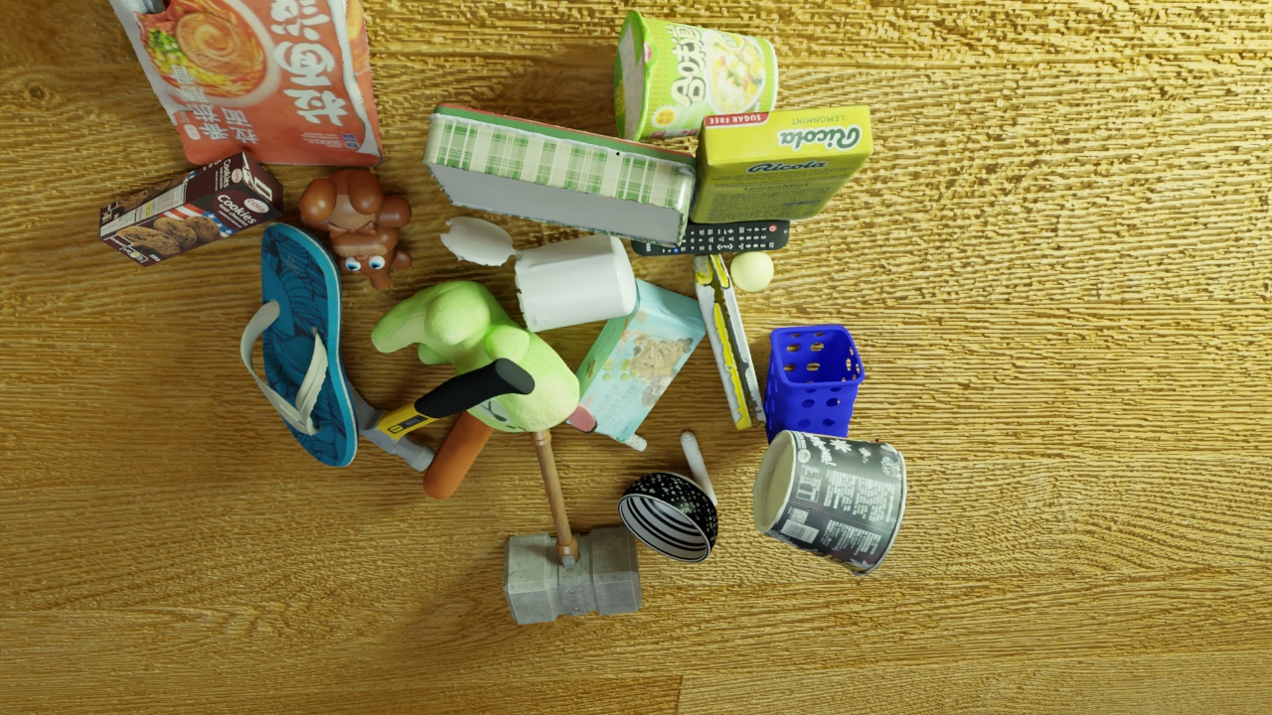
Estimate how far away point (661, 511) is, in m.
1.032
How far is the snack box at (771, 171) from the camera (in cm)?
72.9
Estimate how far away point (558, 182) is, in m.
0.695
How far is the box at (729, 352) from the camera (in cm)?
90.3
